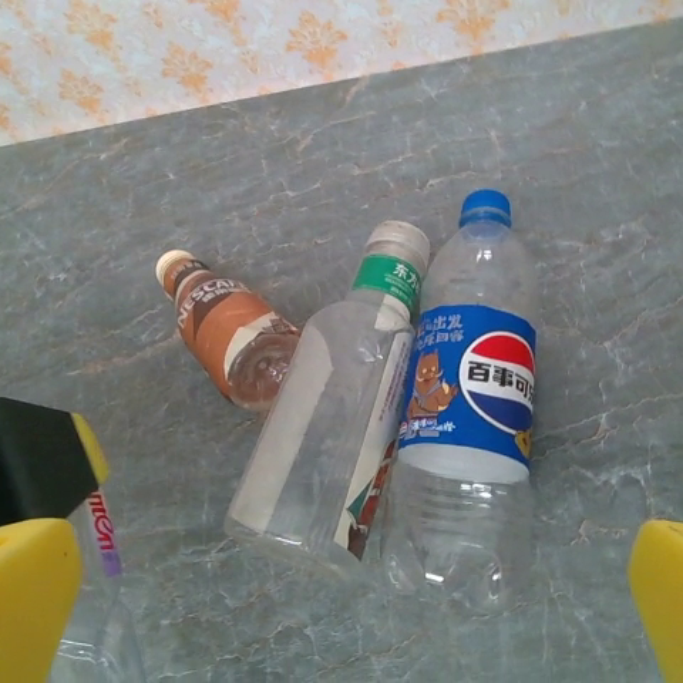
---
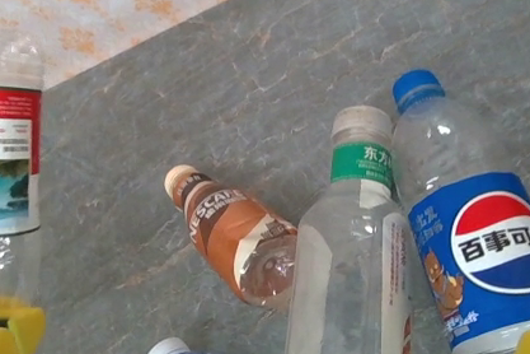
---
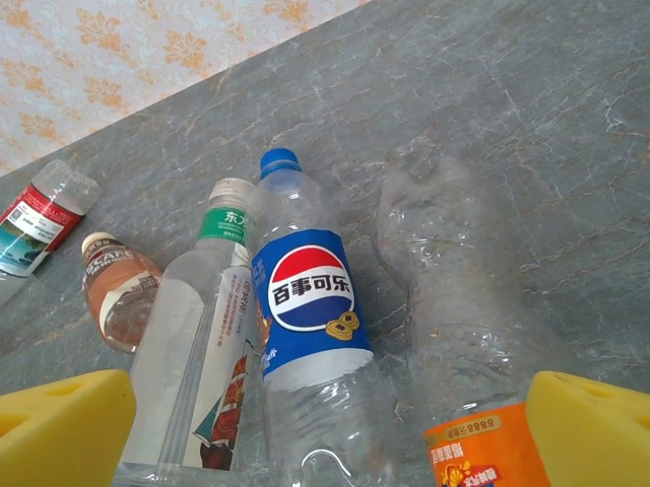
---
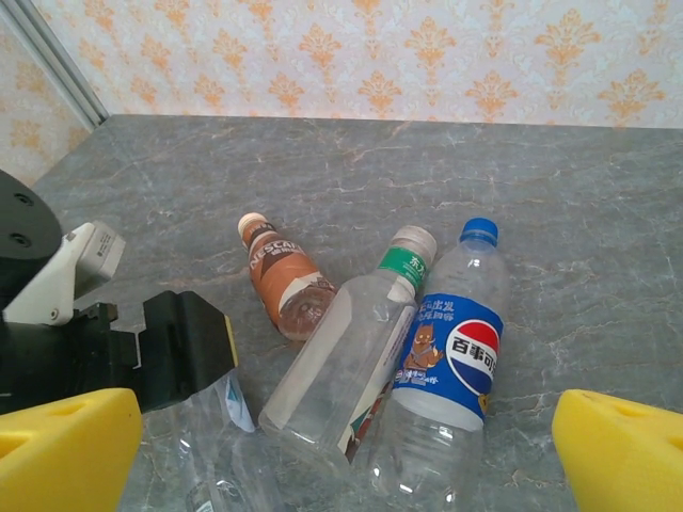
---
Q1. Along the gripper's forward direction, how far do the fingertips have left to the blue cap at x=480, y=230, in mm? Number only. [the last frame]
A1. 256

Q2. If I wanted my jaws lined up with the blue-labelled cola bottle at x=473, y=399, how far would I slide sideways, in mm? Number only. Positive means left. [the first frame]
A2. -55

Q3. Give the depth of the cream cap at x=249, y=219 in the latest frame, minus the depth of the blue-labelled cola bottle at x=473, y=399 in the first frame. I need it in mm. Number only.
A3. 179

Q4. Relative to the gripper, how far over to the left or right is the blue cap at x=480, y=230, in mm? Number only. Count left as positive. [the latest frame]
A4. -113

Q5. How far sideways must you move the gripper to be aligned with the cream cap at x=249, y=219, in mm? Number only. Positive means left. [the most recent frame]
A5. 100

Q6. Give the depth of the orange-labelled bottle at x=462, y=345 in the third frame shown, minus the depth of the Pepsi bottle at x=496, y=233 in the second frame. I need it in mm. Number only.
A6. -60

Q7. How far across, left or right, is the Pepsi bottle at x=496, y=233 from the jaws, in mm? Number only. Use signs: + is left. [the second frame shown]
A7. -111

